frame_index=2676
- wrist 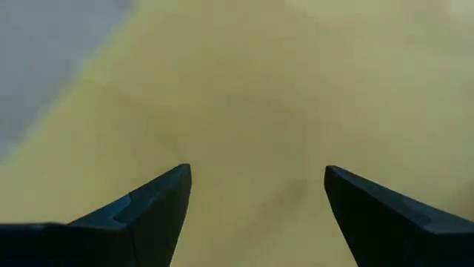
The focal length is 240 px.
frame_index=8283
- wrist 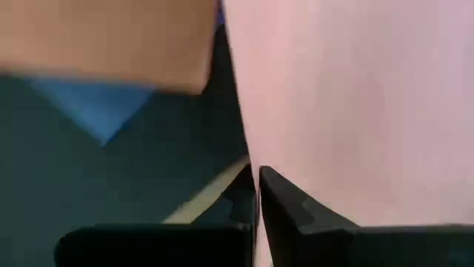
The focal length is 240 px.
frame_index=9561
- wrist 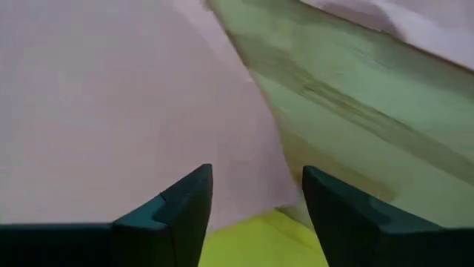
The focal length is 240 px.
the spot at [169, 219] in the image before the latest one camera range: 14 cm
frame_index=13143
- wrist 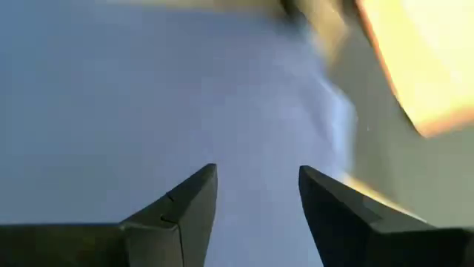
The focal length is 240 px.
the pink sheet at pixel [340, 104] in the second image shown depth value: 14 cm
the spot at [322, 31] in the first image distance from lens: 11 cm
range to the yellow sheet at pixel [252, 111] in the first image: 11 cm
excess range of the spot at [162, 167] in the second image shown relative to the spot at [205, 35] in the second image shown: 2 cm
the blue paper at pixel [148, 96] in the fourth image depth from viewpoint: 14 cm
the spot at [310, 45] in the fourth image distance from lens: 18 cm
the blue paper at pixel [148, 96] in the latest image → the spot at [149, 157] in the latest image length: 4 cm
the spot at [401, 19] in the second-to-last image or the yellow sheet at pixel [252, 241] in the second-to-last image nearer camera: The spot at [401, 19] in the second-to-last image
